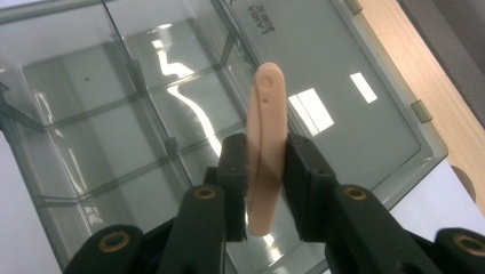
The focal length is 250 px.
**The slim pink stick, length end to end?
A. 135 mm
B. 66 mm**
B

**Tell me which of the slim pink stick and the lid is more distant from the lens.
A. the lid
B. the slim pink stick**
A

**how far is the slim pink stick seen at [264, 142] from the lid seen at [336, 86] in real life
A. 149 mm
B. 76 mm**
A

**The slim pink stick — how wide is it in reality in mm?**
13 mm

